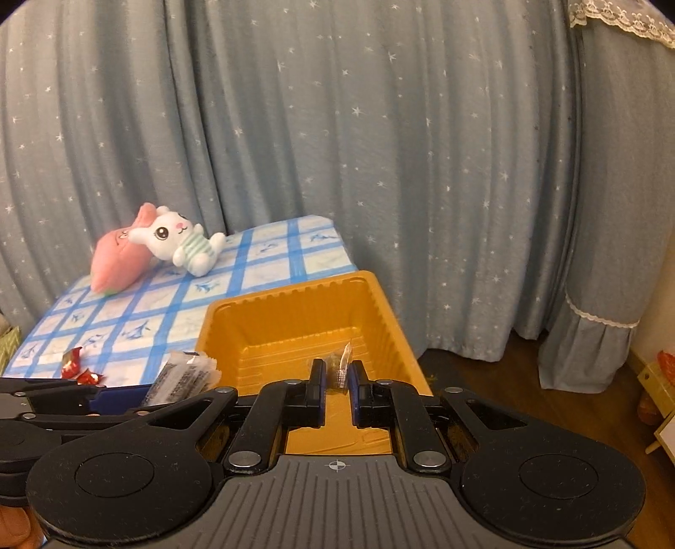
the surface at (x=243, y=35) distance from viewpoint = 57 cm
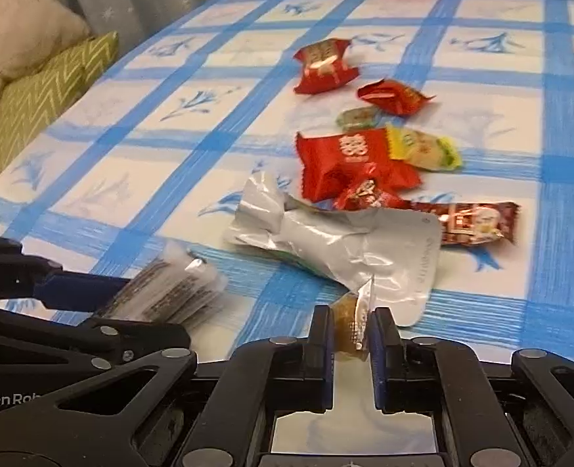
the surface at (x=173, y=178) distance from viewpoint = 33 cm
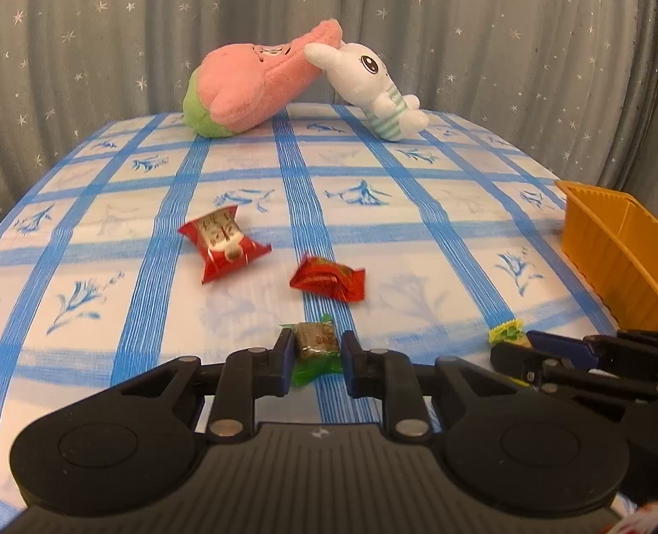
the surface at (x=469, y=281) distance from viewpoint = 23 cm
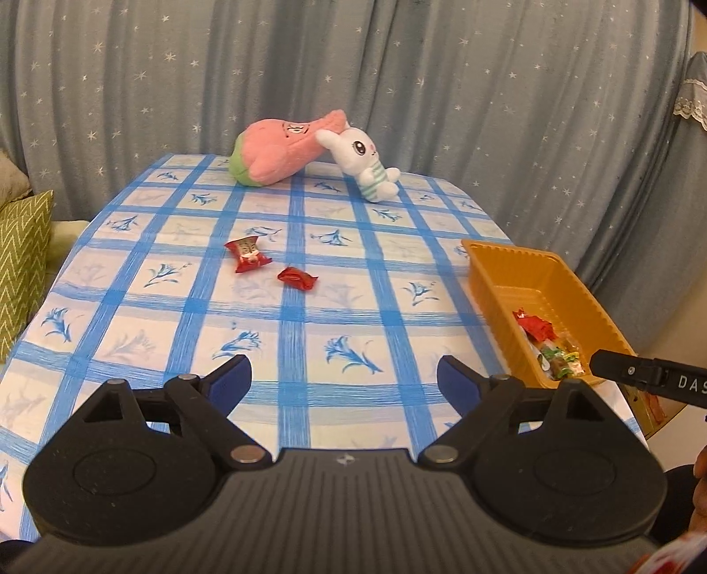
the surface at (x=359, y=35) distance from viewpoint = 61 cm
